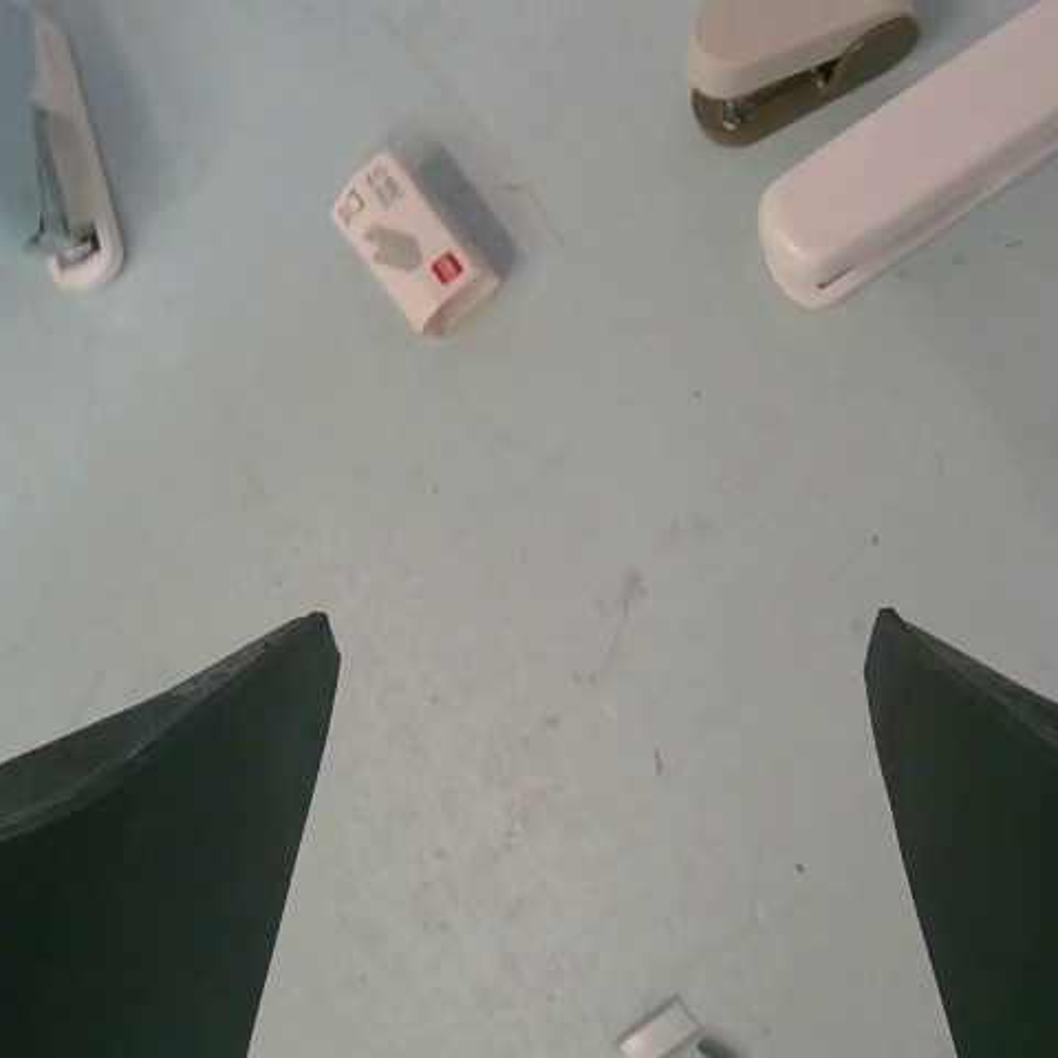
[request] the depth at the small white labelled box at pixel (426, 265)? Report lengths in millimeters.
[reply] 302 mm
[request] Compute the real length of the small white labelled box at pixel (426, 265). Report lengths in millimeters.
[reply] 55 mm
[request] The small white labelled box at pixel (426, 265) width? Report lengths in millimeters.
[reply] 28 mm
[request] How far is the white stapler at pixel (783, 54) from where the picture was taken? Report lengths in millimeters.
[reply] 254 mm
